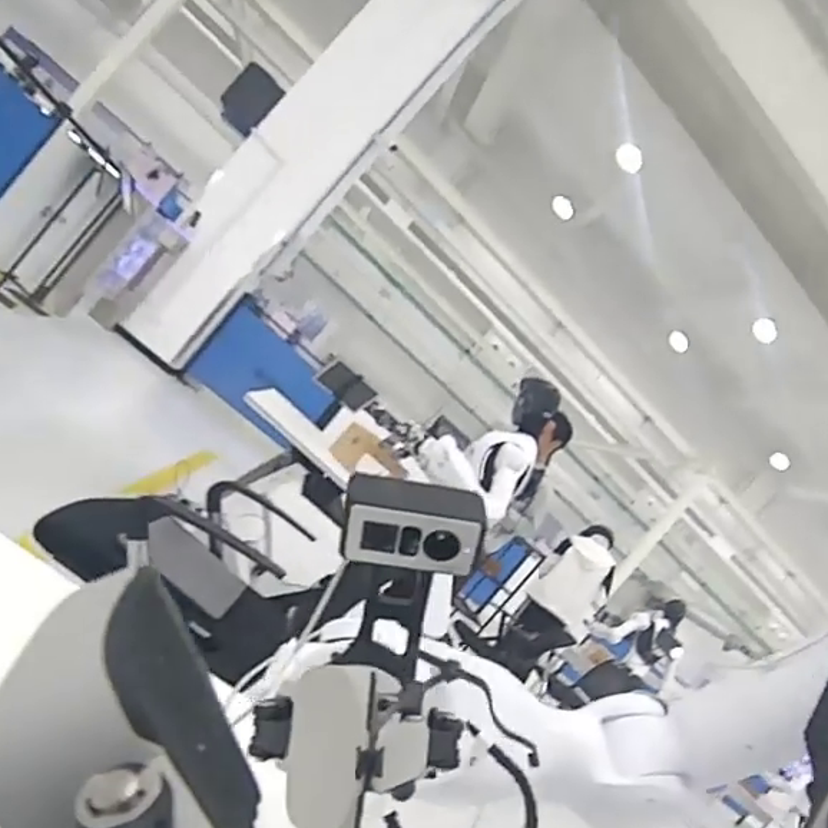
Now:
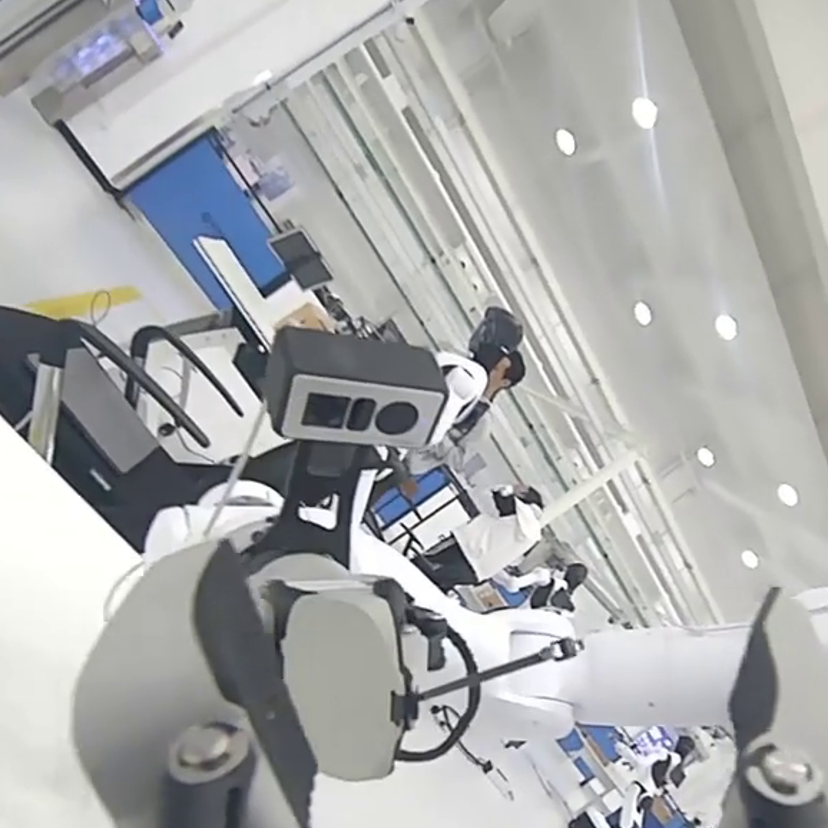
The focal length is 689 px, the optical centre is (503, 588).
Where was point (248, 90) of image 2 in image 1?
[269, 252]
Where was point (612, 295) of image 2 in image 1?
[643, 334]
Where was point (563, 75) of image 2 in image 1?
[543, 149]
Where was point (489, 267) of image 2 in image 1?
[520, 342]
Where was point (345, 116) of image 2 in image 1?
[360, 249]
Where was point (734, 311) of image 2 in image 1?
[769, 313]
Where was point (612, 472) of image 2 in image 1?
[687, 500]
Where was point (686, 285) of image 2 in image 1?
[713, 304]
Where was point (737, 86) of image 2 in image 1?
[709, 106]
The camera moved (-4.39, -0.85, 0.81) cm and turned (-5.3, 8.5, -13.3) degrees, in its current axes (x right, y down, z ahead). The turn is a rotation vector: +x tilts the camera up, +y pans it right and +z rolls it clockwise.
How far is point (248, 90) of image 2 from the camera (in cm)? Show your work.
Same point in image 1: (269, 252)
Lens distortion: too large to triangulate
Depth ≈ 368.2 cm
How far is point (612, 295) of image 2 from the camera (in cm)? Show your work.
Same point in image 1: (643, 334)
Lens distortion: small
With the camera's turn undone = (643, 334) rotated by (5.3, -8.5, 13.3) degrees = (605, 295)
Disparity in x = 605 - 612 = -7 px, too small to triangulate
Depth ≈ 553.7 cm
